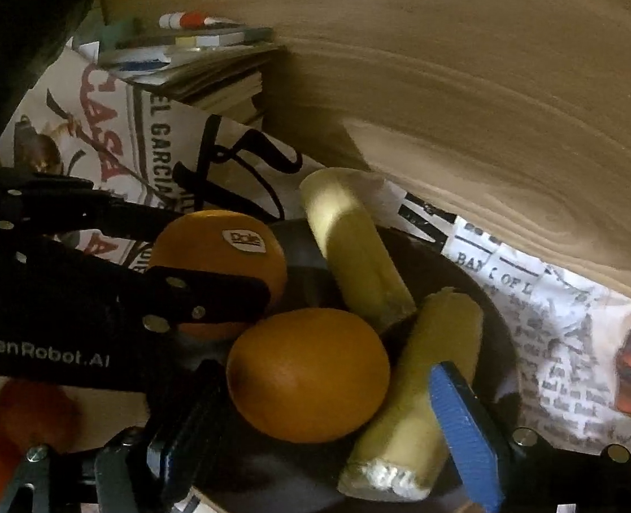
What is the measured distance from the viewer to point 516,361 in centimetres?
16.0

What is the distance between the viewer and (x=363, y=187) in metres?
0.235

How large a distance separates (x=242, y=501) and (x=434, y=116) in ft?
0.768

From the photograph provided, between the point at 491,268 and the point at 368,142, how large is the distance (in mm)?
127

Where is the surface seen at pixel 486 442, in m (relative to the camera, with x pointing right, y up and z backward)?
(0.041, -0.044, -0.067)

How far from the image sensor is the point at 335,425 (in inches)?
4.31

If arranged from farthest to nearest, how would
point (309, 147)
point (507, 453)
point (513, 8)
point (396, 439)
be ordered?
1. point (309, 147)
2. point (513, 8)
3. point (396, 439)
4. point (507, 453)

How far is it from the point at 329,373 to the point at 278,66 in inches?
9.17

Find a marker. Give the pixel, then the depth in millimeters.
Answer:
(192, 20), 228 millimeters

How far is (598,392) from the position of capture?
0.158 m

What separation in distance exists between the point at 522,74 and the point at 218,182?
0.659 feet

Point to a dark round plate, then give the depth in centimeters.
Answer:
(497,319), 18.2 centimeters

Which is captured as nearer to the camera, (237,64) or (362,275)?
(362,275)

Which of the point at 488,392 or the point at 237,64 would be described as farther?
the point at 237,64

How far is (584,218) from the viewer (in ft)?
0.581

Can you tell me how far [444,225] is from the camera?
23.7 centimetres

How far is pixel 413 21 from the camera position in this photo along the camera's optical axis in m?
0.171

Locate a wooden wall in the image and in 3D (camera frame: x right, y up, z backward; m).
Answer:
(534,104), at (0.126, 0.091, -0.160)

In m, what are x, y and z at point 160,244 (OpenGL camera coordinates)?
(-0.067, 0.006, -0.140)

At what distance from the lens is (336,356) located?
0.372 feet

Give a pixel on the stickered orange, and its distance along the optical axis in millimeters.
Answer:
(218, 251), 139 millimeters
